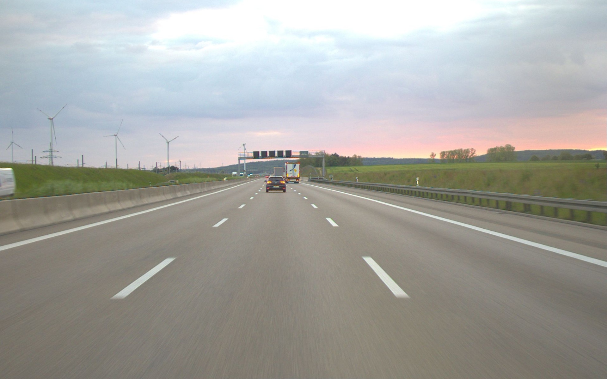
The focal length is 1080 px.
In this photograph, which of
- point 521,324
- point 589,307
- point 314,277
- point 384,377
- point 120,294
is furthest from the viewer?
point 314,277

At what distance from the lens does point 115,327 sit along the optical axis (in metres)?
10.7

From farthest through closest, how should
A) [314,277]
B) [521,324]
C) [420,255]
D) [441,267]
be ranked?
[420,255], [441,267], [314,277], [521,324]

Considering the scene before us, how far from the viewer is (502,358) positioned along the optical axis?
29.4 ft

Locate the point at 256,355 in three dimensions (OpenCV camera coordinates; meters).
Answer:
(-0.38, 1.41, 9.03)

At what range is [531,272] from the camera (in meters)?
16.9

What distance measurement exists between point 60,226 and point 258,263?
12685 mm

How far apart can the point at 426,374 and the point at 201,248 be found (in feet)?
44.9

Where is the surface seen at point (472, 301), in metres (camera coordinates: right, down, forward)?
(2.05, 1.39, 13.02)

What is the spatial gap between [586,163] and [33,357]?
40495 mm

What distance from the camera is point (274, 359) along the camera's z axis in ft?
29.2

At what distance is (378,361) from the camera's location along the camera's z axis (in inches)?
351

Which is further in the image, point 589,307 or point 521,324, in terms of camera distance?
point 589,307

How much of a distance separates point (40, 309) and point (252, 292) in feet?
9.69

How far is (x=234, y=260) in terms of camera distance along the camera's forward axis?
1888 cm

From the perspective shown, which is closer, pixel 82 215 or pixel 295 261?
pixel 295 261

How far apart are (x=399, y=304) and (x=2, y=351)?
5043 mm

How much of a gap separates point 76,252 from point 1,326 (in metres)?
9.83

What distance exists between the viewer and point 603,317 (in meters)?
11.7

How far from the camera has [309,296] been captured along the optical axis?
1342cm

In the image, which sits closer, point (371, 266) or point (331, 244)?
point (371, 266)

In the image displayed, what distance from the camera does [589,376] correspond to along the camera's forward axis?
8217 mm

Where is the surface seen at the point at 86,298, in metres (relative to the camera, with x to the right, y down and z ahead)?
(-2.59, 1.36, 13.08)
